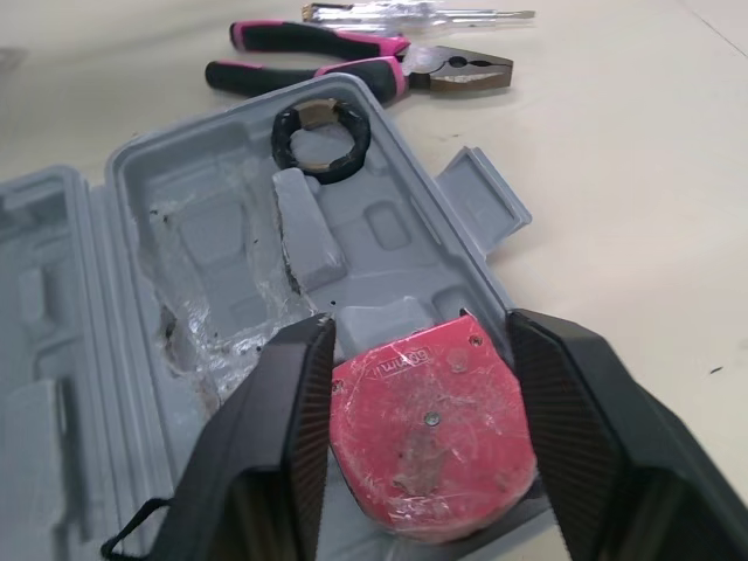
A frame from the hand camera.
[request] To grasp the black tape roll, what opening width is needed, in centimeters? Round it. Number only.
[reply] 4
